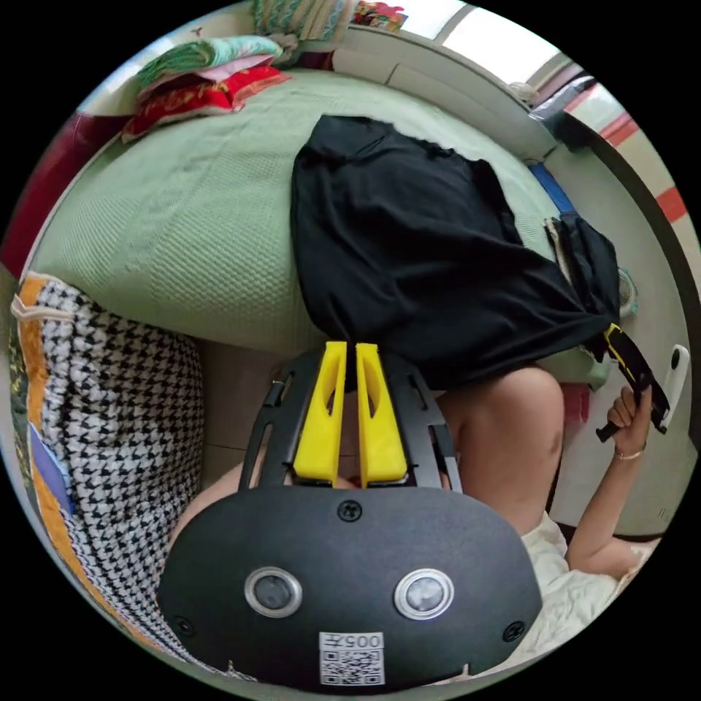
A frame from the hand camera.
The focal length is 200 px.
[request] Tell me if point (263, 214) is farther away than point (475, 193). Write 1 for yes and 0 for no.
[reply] 0
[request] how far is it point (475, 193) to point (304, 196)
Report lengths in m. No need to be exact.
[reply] approximately 0.38 meters
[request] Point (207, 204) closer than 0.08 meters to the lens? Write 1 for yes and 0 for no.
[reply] 0
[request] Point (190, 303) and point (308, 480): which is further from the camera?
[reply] point (190, 303)
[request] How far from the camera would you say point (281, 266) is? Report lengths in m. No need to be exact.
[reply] approximately 0.21 meters
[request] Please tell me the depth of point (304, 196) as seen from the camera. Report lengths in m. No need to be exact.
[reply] approximately 0.22 meters
